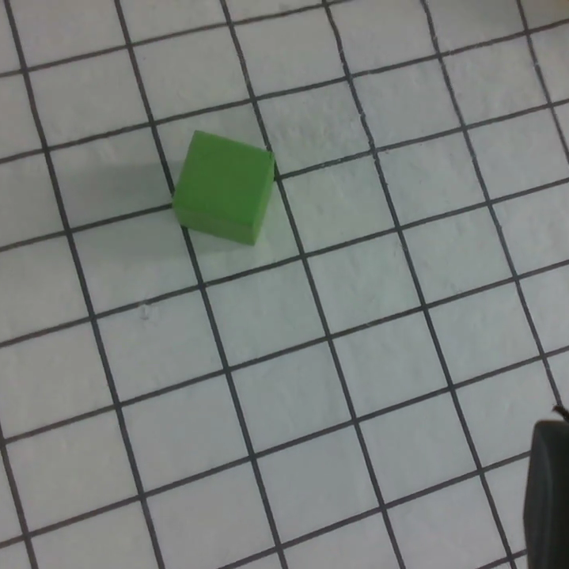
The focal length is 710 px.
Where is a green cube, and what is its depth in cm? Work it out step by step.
Pixel: (224, 185)
Opposite edges: (210, 234), (237, 141)
Size in the image = sqrt((237 - 210)^2 + (234 - 141)^2) = 97 px
Actual size: about 4.5 cm
Depth = focal length * actual size / size in the image = 710 * 4.5 / 97 = 32.9 cm
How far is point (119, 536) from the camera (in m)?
0.30
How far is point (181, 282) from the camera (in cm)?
33.1
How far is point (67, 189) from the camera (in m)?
0.33
